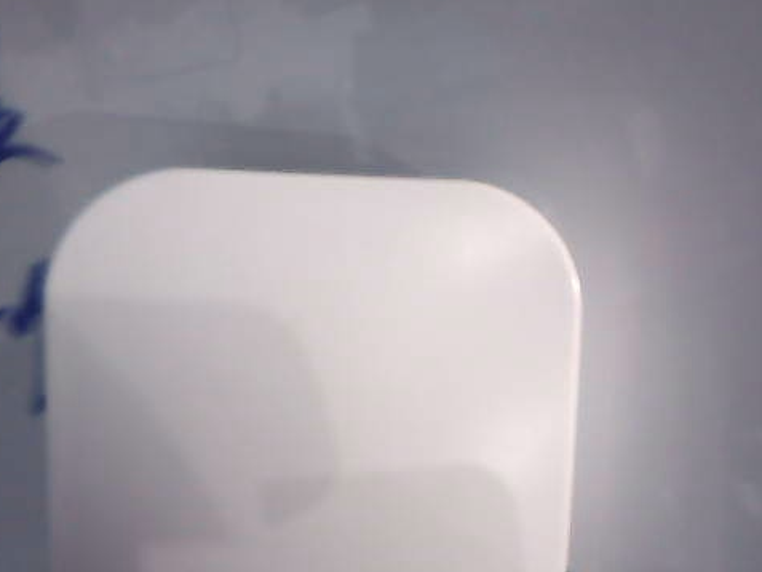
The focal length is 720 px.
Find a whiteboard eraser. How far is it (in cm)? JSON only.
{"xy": [312, 374], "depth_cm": 8.6}
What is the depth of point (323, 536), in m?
0.086
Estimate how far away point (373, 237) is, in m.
0.086
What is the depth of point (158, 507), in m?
0.084
